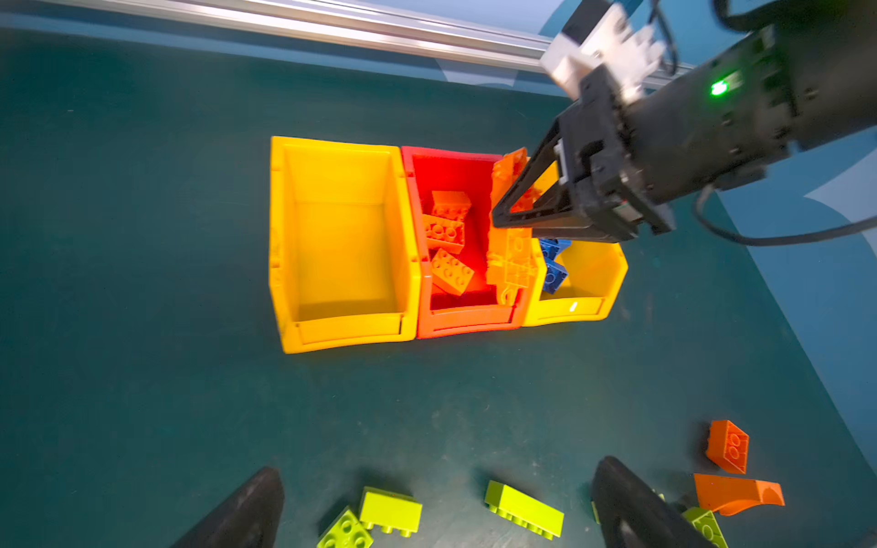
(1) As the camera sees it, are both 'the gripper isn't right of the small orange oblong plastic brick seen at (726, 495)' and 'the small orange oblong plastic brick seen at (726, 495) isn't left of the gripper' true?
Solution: Yes
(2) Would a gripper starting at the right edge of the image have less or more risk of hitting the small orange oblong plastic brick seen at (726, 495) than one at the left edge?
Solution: More
